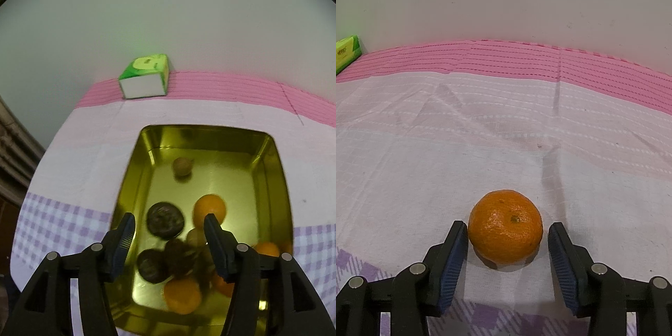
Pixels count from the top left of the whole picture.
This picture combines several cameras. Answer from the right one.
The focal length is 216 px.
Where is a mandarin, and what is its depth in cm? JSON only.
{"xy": [506, 227], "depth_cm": 9.8}
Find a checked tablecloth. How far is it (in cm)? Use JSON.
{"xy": [613, 152], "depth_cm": 16.5}
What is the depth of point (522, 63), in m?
0.277
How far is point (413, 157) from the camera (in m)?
0.161
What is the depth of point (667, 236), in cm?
11.6
